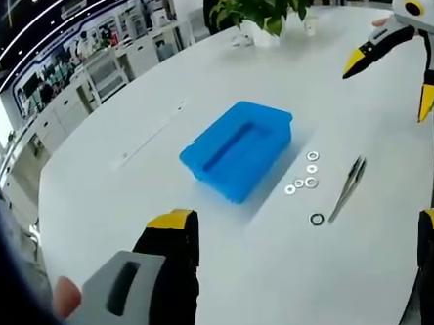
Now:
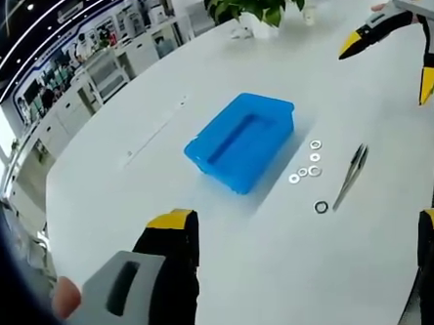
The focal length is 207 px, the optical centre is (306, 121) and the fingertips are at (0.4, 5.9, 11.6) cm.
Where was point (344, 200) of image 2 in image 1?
[341, 212]
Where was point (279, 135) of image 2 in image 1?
[276, 144]
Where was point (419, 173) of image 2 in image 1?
[417, 186]
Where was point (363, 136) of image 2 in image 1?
[361, 149]
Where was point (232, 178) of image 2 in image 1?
[227, 186]
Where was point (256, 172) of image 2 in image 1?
[252, 181]
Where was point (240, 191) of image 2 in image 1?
[235, 200]
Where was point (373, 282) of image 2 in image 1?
[369, 293]
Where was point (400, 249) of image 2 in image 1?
[397, 260]
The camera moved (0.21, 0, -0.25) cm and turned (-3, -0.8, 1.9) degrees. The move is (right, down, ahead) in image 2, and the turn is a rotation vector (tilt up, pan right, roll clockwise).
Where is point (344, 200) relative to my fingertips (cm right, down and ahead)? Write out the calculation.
In image 1: (341, 212)
Lens distortion: small
Without the rotation = (341, 212) rotated by (3, 0.8, -1.9) degrees = (346, 198)
Shift in x = 346 - 344 = 2 px, too small to triangulate
Depth ~ 26.1 cm
Right of the camera ~ 5.2 cm
Down from the camera ~ 10.7 cm
From the fingertips = (right, down, depth) - fingertips = (5.2, 10.7, 26.1) - (0.4, 5.9, 11.6) = (4.8, 4.8, 14.5) cm
Would the fingertips close on that exact spot? no
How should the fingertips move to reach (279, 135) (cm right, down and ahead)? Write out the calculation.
In image 1: (276, 144)
Lens distortion: small
Without the rotation = (276, 144) rotated by (3, 0.8, -1.9) degrees = (280, 134)
Shift in x = 280 - 279 = 1 px, too small to triangulate
Depth ~ 32.7 cm
Right of the camera = (x - centre x) * depth / focal length = (279 - 306) * 32.7 / 207 = -4.3 cm
Down from the camera = (y - centre y) * depth / focal length = (135 - 121) * 32.7 / 207 = 2.2 cm
From the fingertips = (right, down, depth) - fingertips = (-4.3, 2.2, 32.7) - (0.4, 5.9, 11.6) = (-4.7, -3.7, 21.1) cm
Would the fingertips close on that exact spot? no
